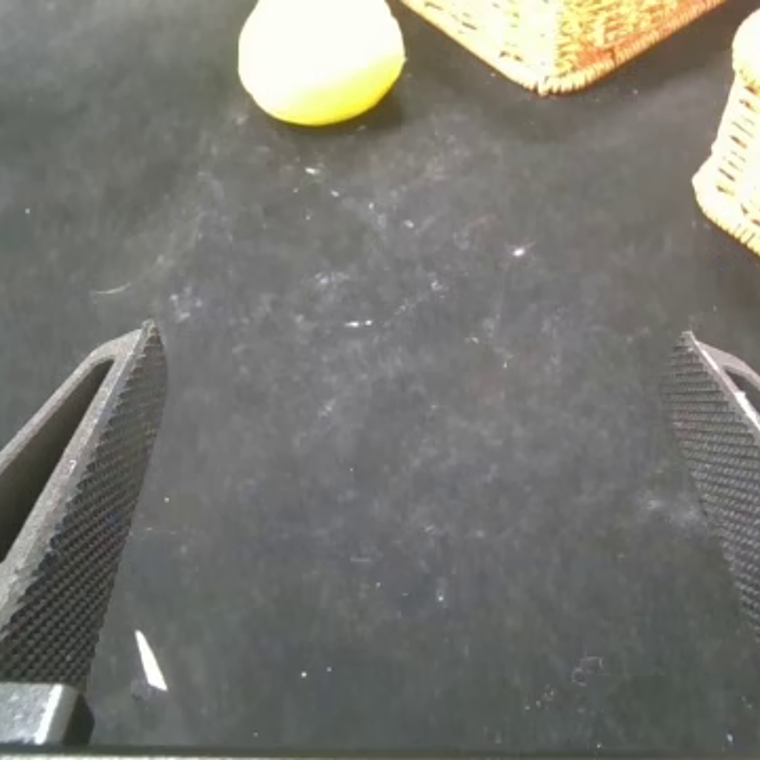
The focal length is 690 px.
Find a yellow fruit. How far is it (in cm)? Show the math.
Position in the image: (321, 45)
Edge pixels: (239, 63), (402, 63)
Size in pixels = 402 - 239 = 163 px
Physical size: about 8.1 cm
Depth = focal length * physical size / size in pixels = 690 * 8.1 / 163 = 34.3 cm
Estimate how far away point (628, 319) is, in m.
0.266
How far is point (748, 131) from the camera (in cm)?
24.8
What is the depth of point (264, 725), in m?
0.215
